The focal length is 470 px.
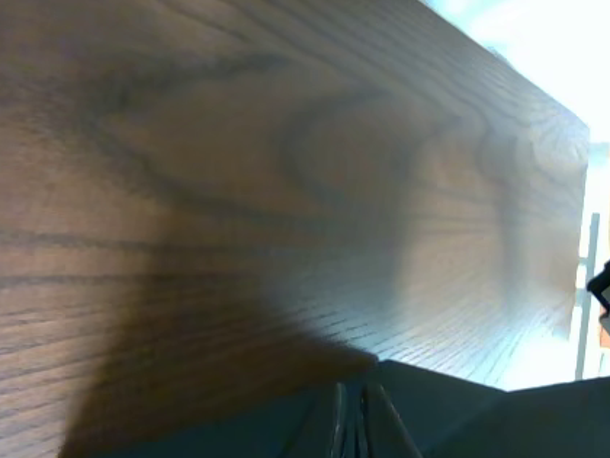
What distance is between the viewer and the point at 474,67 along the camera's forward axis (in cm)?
38.4

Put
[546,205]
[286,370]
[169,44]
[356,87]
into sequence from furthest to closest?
[546,205] → [356,87] → [286,370] → [169,44]

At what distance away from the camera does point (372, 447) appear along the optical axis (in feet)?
0.21

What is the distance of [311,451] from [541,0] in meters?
0.39

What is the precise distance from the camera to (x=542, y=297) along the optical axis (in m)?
0.65

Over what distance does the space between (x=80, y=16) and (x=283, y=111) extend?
3.62 inches

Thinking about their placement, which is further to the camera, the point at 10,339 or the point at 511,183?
the point at 511,183

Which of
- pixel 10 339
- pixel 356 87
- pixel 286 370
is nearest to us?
pixel 10 339

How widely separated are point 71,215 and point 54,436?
0.233 ft

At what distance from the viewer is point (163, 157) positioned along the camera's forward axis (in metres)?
0.18

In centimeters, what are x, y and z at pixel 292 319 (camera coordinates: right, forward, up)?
(-0.6, 23.9, -4.5)

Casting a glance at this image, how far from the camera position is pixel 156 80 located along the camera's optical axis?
0.564 feet

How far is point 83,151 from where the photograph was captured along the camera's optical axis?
0.16 metres

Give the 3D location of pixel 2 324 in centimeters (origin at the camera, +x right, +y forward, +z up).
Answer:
(-8.7, 14.2, -2.8)

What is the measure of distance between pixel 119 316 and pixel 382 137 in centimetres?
18.3

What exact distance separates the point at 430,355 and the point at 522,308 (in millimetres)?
262

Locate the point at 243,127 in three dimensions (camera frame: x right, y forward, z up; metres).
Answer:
(-0.026, 0.203, 0.043)

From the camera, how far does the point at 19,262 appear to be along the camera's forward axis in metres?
0.14

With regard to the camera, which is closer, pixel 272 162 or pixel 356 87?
pixel 272 162

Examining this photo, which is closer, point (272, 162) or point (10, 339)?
point (10, 339)

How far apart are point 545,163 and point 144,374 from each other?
568mm

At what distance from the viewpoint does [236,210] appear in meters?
0.20

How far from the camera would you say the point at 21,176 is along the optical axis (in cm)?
14.3
